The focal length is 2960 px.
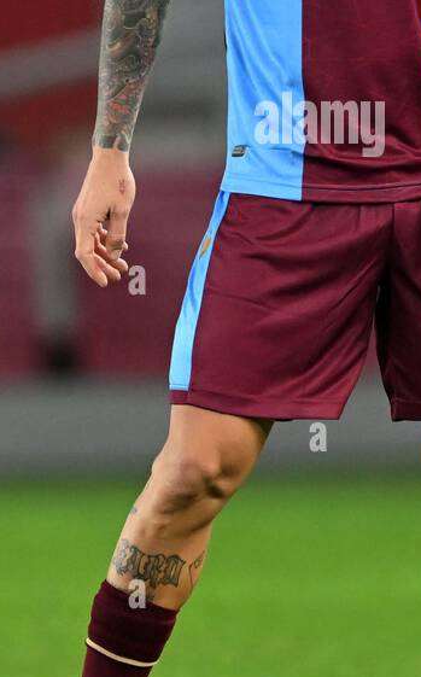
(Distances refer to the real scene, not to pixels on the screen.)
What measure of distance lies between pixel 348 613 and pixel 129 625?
3.47m

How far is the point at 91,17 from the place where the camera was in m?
13.6

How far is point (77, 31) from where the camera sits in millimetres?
13656

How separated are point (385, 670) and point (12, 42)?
22.6 ft

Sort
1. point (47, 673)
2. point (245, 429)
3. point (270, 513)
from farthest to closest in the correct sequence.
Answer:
1. point (270, 513)
2. point (47, 673)
3. point (245, 429)

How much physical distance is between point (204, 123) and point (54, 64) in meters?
0.96

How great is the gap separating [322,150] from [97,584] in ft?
13.8

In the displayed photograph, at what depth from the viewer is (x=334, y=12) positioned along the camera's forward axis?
4.90m

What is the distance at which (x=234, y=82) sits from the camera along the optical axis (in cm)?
504

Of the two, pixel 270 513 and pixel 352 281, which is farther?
pixel 270 513

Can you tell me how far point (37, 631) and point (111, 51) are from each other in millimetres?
3343

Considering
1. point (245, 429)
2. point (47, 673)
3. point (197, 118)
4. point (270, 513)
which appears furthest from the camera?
point (197, 118)

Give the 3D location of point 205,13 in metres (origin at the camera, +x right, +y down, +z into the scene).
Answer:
(-0.02, -1.46, 13.25)

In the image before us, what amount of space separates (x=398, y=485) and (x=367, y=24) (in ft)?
22.7

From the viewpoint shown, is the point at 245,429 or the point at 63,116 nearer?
the point at 245,429

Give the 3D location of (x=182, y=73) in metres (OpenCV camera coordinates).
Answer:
(-0.12, -1.18, 13.15)

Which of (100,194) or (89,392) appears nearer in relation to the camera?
(100,194)

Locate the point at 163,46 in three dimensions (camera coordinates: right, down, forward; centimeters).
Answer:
(-21, -129, 1304)

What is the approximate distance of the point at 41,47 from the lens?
13728 millimetres

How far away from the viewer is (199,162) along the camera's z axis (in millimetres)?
11708

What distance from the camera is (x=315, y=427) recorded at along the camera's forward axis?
32.5 ft

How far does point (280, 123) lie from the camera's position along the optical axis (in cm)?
495

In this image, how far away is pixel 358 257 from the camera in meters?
4.91
